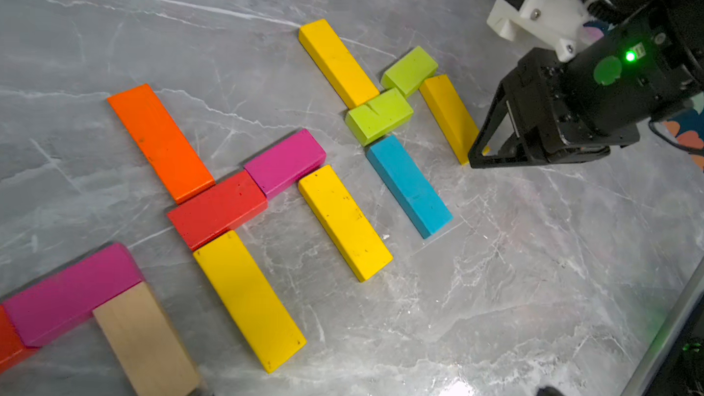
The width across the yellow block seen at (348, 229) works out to 31 mm.
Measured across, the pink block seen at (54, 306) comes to 30 mm.
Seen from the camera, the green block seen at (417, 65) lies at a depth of 337 mm.
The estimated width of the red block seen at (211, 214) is 32 mm.
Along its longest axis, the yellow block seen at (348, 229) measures 90 mm.
